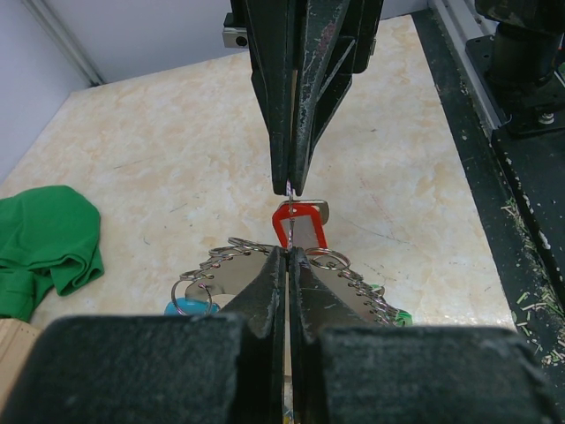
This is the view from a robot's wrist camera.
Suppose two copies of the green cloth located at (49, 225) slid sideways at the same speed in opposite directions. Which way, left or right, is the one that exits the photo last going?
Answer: right
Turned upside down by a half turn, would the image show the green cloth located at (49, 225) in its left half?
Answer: no
